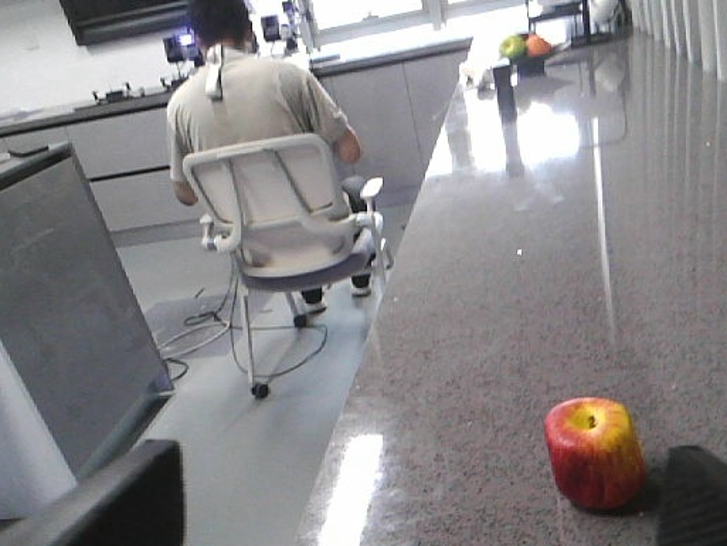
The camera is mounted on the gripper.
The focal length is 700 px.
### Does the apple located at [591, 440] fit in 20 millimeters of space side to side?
No

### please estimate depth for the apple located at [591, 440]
About 46.9 centimeters

